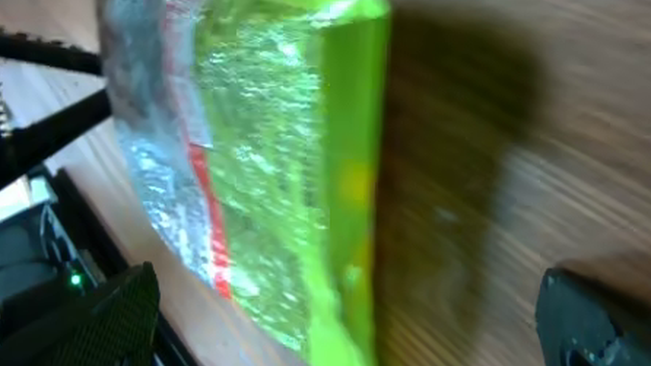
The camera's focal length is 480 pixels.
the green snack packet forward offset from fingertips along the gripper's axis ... 31 millimeters
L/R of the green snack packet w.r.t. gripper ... left
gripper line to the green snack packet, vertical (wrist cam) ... 16 millimeters up
